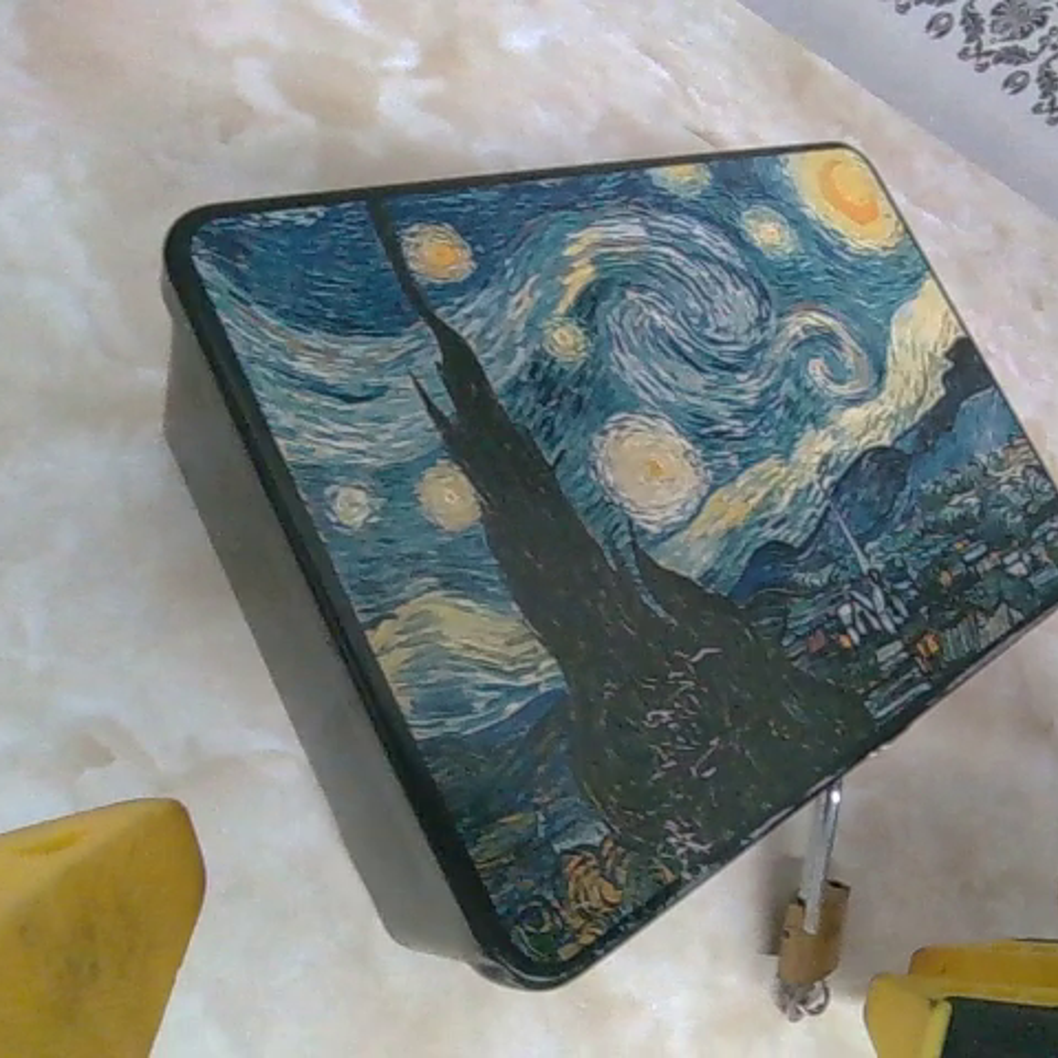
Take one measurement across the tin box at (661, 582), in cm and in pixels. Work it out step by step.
Real size ≈ 17.6 cm
Edge pixels: (467, 180), (777, 821)
Size in pixels = √((777 - 467)² + (821 - 180)²) = 712 px
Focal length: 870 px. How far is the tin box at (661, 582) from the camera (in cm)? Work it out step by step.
Depth = focal length × real size / size in pixels = 870 × 17.6 / 712 = 21.5 cm
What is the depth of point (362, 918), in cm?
23.1
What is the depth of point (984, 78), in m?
0.495
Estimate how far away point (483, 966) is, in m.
0.167
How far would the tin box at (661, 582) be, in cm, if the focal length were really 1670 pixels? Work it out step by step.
Depth = focal length × real size / size in pixels = 1670 × 17.6 / 712 = 41.3 cm
